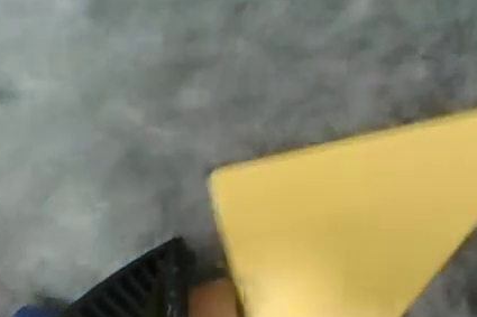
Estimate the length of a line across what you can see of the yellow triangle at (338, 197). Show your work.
True size ≈ 4.2 cm
Edge pixels: (284, 152), (433, 275)
Size in pixels = √((433 − 284)² + (275 − 152)²) = 193 px
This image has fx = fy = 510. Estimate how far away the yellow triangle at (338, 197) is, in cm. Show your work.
Distance from the camera = focal length × true size / size in pixels = 510 × 4.2 / 193 = 11.1 cm
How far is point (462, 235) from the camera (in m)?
0.107
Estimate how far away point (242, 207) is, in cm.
11.3
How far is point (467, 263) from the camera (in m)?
0.114
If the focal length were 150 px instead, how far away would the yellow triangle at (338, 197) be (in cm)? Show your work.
Distance from the camera = focal length × true size / size in pixels = 150 × 4.2 / 193 = 3.3 cm
